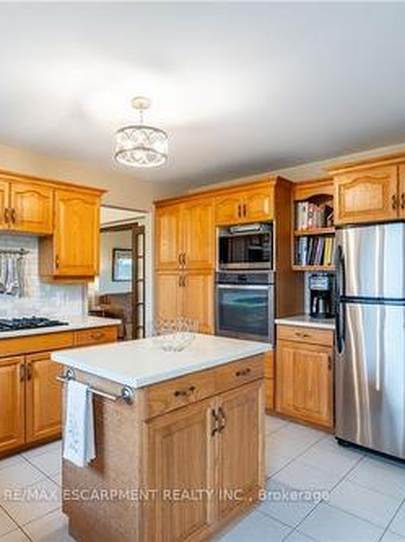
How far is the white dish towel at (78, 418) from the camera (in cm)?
172.4
